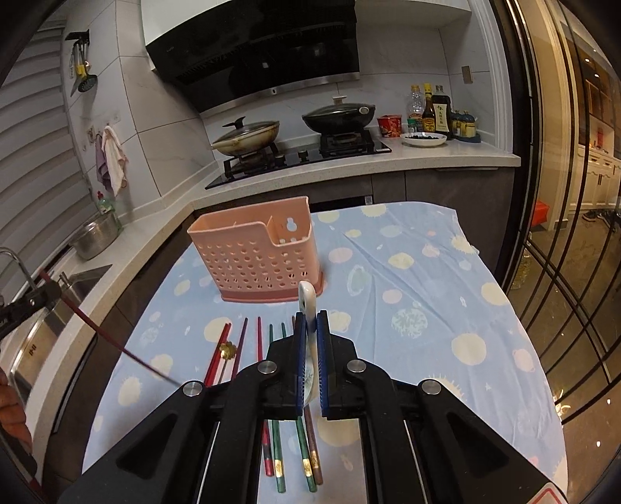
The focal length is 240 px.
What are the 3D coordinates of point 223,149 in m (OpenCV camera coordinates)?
(-0.382, -0.483, 0.913)

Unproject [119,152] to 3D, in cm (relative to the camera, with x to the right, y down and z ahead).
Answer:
(-79.3, -44.5, 67.4)

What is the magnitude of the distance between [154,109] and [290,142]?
0.759 meters

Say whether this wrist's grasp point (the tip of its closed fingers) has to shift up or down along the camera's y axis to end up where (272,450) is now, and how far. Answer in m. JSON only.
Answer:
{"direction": "down", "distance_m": 0.168}

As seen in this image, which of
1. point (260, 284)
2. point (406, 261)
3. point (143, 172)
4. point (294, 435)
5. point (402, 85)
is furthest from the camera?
point (402, 85)

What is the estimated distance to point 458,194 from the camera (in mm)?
758

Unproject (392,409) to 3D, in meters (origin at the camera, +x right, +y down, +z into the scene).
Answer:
(0.021, 0.038, 0.051)

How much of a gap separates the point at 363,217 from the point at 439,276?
0.241 meters

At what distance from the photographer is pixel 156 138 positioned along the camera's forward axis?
30.66 inches

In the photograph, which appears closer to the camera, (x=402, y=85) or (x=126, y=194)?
(x=126, y=194)

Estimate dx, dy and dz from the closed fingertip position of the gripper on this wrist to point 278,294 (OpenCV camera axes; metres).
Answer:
(-0.055, 0.017, 0.250)

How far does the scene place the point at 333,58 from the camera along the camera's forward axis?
83.3cm

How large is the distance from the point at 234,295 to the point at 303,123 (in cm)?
110.9

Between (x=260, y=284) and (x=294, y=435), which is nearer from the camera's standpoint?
(x=294, y=435)

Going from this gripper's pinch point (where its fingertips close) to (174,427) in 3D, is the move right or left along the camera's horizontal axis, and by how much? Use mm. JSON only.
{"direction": "left", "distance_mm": 35}

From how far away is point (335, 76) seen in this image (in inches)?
36.71

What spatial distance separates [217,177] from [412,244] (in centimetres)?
91.9

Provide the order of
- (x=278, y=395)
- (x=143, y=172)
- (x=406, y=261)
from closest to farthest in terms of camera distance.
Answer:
(x=278, y=395) → (x=406, y=261) → (x=143, y=172)

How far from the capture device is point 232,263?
352 millimetres

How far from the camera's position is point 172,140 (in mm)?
886

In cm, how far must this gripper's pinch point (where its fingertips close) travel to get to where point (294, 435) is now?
17.3

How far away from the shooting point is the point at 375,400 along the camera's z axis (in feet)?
0.182

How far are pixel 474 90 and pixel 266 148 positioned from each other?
107.3 centimetres

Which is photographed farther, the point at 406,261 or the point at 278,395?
the point at 406,261

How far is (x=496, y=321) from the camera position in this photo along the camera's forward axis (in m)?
0.257

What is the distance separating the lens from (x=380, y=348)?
0.280 metres

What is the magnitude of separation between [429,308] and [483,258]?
0.891 meters
